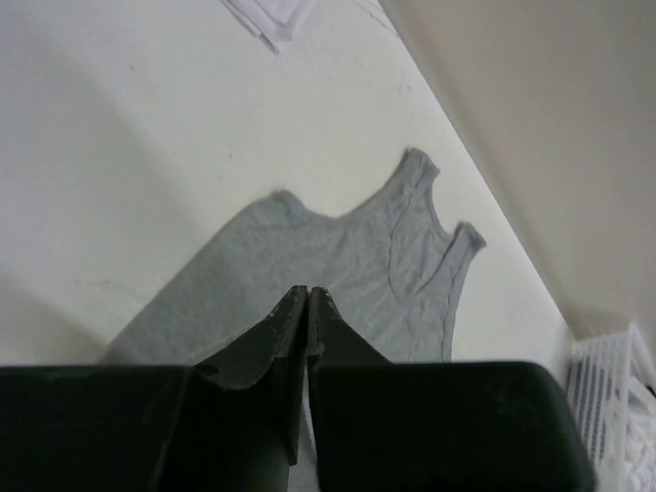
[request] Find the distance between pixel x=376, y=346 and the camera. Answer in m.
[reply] Around 0.433 meters.
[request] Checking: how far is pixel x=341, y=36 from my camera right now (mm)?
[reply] Around 462 millimeters.
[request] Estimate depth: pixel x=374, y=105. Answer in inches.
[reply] Around 19.1 inches.
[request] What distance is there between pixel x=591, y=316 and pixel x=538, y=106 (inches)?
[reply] Around 18.9 inches.
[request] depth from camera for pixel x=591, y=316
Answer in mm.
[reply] Around 796 millimeters.
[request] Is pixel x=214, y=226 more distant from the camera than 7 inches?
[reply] Yep.
